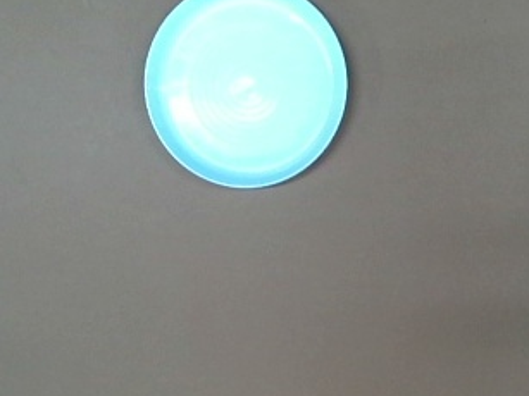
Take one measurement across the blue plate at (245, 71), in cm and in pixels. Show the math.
True size ≈ 18.3 cm
Opposite edges: (145, 83), (347, 83)
Size in the image = 347 - 145 = 202 px
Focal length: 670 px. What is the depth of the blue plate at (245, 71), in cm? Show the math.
Depth = focal length * true size / size in the image = 670 * 18.3 / 202 = 60.7 cm
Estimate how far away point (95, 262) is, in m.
0.651
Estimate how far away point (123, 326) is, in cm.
65.8
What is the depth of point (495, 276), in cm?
63.0
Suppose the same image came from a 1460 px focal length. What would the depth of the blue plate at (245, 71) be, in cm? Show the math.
Depth = focal length * true size / size in the image = 1460 * 18.3 / 202 = 132.3 cm
